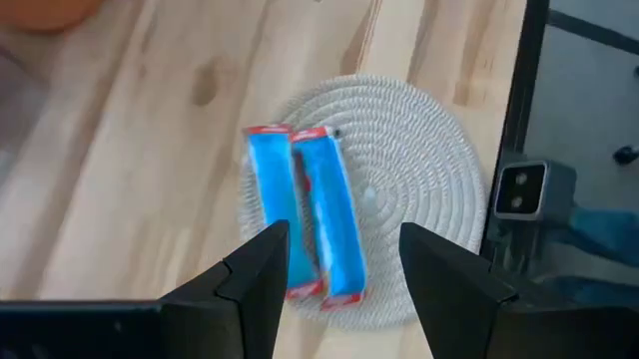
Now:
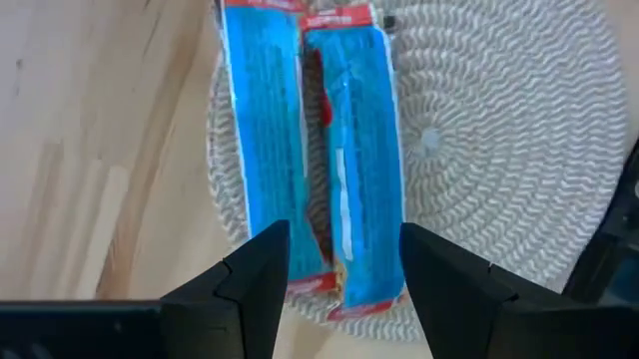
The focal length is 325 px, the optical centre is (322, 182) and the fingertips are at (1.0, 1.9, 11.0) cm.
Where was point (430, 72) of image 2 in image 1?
[364, 156]
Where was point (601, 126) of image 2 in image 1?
[467, 176]
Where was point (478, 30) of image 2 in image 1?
[386, 131]
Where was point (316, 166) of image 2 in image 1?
[305, 215]
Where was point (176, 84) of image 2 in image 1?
[219, 176]
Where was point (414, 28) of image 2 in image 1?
[351, 134]
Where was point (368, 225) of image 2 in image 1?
[339, 244]
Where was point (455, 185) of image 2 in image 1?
[389, 219]
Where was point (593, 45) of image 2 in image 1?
[450, 133]
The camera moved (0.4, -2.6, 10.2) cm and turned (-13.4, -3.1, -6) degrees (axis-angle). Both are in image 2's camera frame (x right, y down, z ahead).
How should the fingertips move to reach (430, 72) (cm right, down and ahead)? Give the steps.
Same point in image 1: (364, 156)
Lens distortion: small
Without the rotation = (364, 156) rotated by (13.4, 3.1, 6) degrees = (391, 82)
Shift in x = 391 - 430 = -39 px
Pixels from centre = 391 - 322 = 69 px
Depth = (focal length * move right - pixels from centre * move ahead) / shift = (325 * 0.4 - 69 * 10.2) / (-39) = (130 - 703.8) / (-39) = -573.8 / (-39) = 14.7 cm
Right of the camera = (x - centre x) * depth / focal length = (430 - 322) * 14.7 / 325 = 4.9 cm
Down from the camera = (y - centre y) * depth / focal length = (72 - 182) * 14.7 / 325 = -5.0 cm
Offset = (right, down, depth) - fingertips = (4.9, -5.0, 14.7) - (1.0, 1.9, 11.0) = (3.9, -6.9, 3.7) cm
Is that point where the fingertips would close? no
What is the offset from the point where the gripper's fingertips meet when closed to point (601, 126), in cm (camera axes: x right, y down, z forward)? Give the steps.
Same point in image 1: (467, 176)
Lens distortion: small
Without the rotation = (467, 176) rotated by (13.4, 3.1, 6) degrees = (497, 114)
Shift in x = 497 - 601 = -104 px
Pixels from centre = 497 - 322 = 175 px
Depth = (focal length * move right - pixels from centre * move ahead) / shift = (325 * 0.4 - 175 * 10.2) / (-104) = (130 - 1785) / (-104) = -1655 / (-104) = 15.9 cm
Right of the camera: about 13.9 cm
Down from the camera: about -2.8 cm
Offset = (right, down, depth) - fingertips = (13.9, -2.8, 15.9) - (1.0, 1.9, 11.0) = (12.9, -4.7, 4.9) cm
Is that point where the fingertips would close? no
